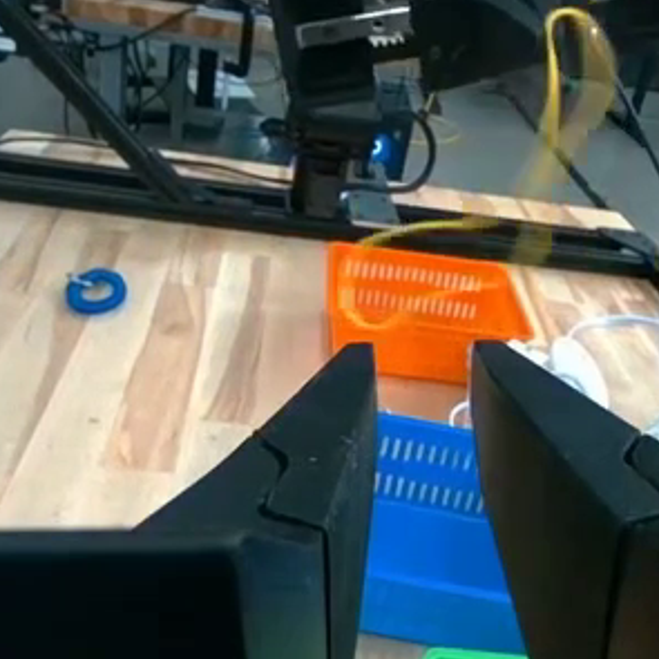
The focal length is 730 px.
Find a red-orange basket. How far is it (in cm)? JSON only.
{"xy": [445, 298], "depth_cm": 62.9}
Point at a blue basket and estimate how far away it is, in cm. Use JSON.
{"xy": [434, 586], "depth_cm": 32.3}
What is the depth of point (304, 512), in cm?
6.0
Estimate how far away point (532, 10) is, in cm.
25.8
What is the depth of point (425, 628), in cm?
34.5
